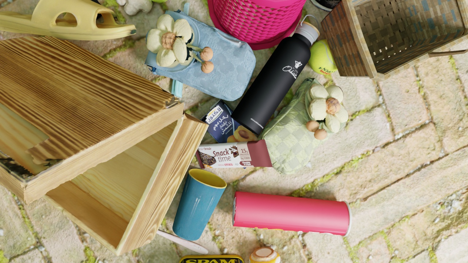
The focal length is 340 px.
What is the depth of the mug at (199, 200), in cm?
64.7
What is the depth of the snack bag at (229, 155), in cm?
62.2
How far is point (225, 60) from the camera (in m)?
0.525
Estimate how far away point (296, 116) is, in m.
0.550
